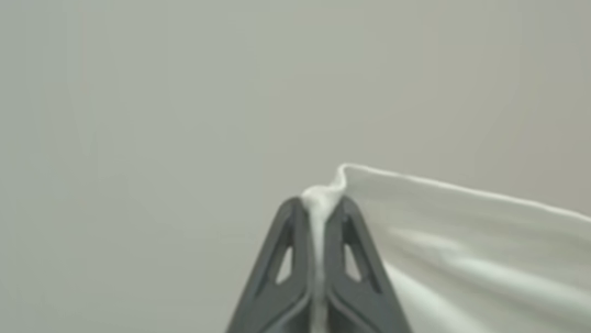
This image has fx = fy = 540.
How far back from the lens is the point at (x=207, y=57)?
411 mm
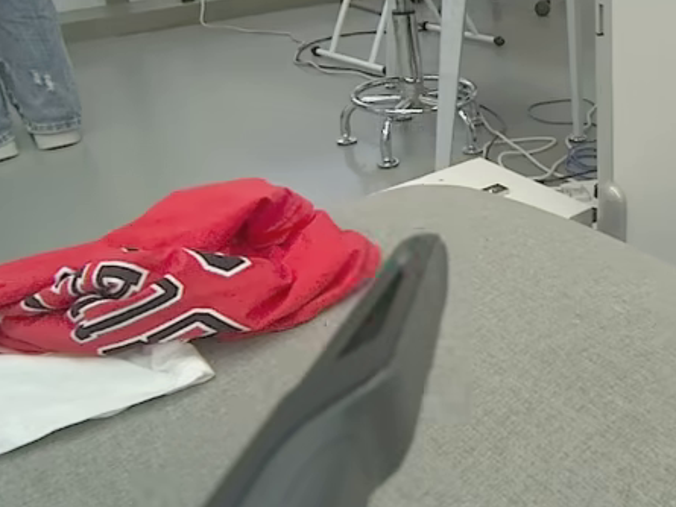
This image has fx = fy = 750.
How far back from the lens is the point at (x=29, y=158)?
1955 mm
